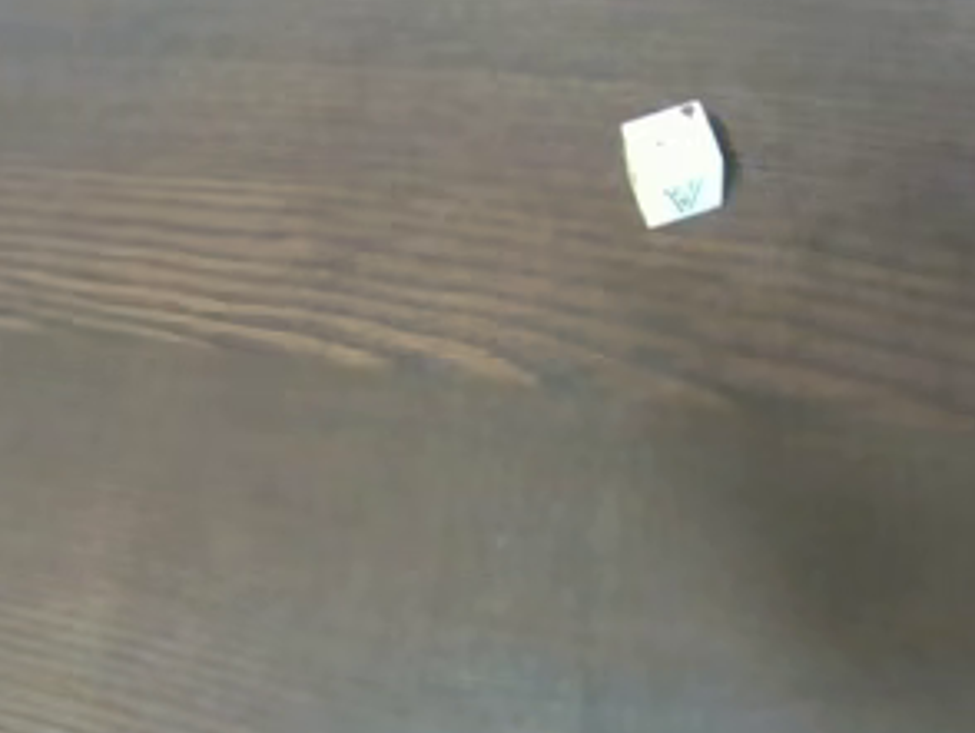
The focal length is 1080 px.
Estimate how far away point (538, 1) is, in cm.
46.7
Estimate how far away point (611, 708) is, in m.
0.37
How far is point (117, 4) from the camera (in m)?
0.51
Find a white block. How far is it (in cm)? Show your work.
Position in the image: (671, 144)
Edges: (659, 115), (690, 213)
Apparent size = √((690 - 659)² + (213 - 115)²) = 103 px
Real size ≈ 3.8 cm
Depth = focal length × real size / apparent size = 1080 × 3.8 / 103 = 39.8 cm
